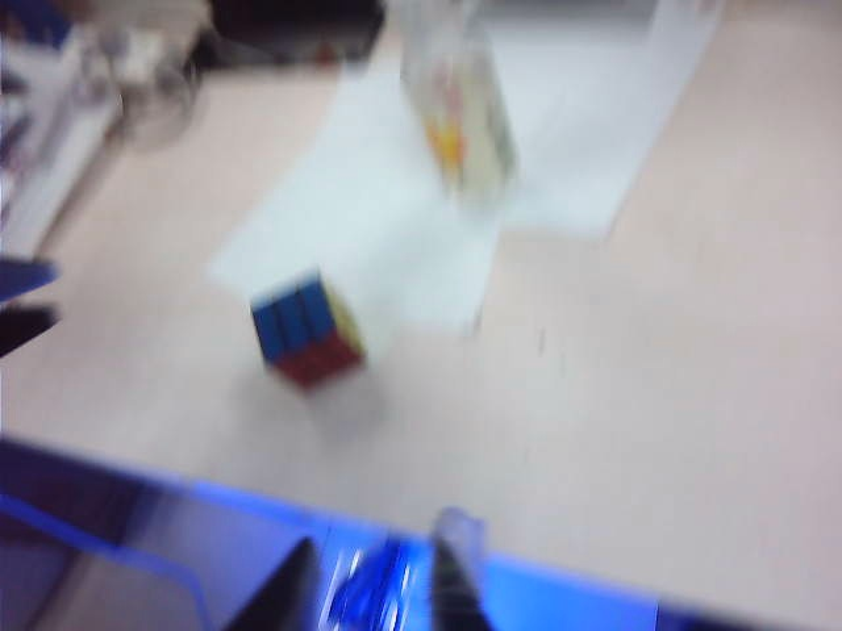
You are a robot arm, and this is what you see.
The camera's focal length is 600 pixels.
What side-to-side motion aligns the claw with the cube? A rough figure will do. Something like 8 centimetres left.
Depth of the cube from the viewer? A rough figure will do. I'd estimate 41 centimetres.
